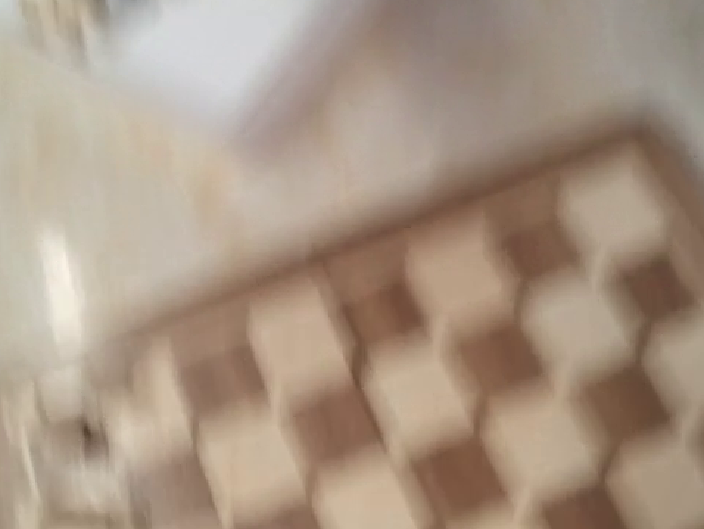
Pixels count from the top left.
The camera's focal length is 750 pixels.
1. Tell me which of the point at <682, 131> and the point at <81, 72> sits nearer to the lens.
the point at <682, 131>
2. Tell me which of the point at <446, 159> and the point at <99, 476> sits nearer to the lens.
the point at <99, 476>
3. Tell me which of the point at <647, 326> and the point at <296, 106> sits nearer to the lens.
the point at <647, 326>
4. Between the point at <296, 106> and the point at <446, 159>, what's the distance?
6.8 centimeters
